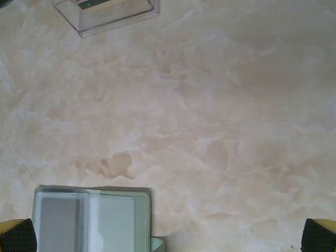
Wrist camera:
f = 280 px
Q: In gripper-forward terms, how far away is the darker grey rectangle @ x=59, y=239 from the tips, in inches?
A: 5.7 inches.
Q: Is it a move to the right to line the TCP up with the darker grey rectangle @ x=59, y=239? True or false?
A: False.
